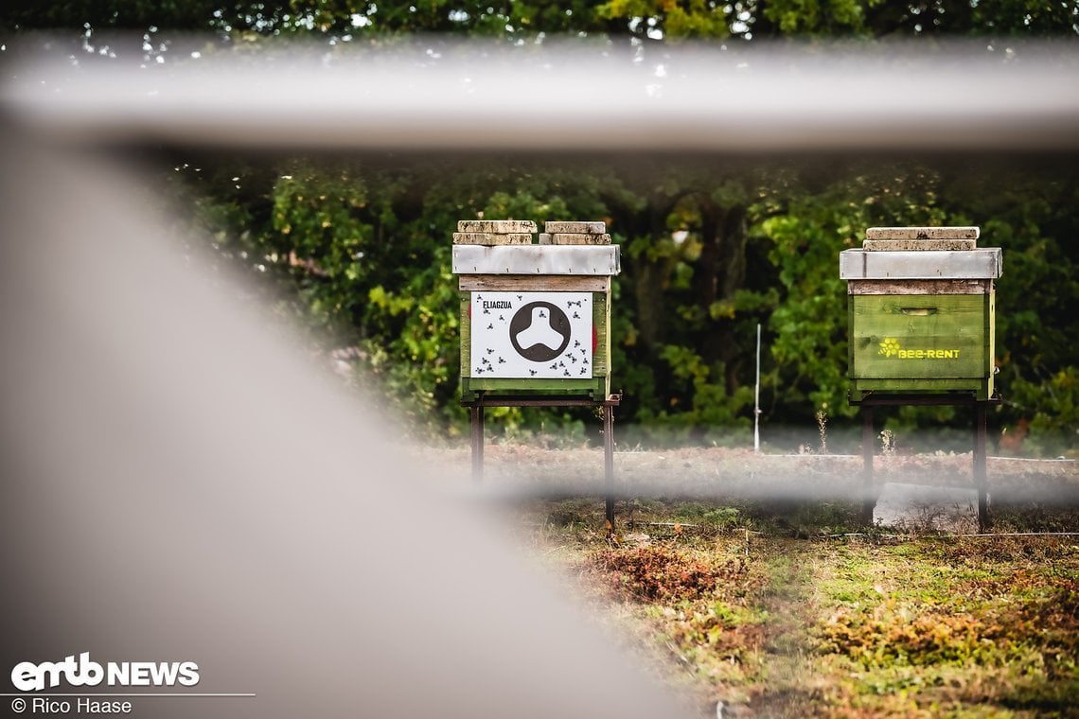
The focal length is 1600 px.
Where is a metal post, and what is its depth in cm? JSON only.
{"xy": [609, 464], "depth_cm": 446.2}
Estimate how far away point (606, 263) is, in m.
5.585
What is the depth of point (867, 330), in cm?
584.6
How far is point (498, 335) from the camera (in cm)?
568.2
